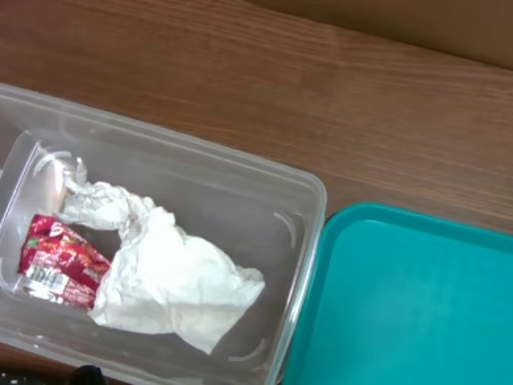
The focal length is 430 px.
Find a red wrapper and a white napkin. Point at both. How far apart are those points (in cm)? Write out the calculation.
Red wrapper: at (65, 268), depth ≈ 38.1 cm
White napkin: at (176, 289), depth ≈ 37.6 cm
Gap in the image plane ≈ 10.3 cm
Depth gap = 38.1 - 37.6 = 0.5 cm
Distance = √(gap in the image plane² + depth gap²) = √(10.3² + 0.5²) = 10.3 cm
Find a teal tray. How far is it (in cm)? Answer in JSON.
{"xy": [454, 307], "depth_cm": 41.3}
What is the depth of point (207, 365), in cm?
39.7
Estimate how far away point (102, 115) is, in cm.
33.9
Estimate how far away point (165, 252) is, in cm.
37.0
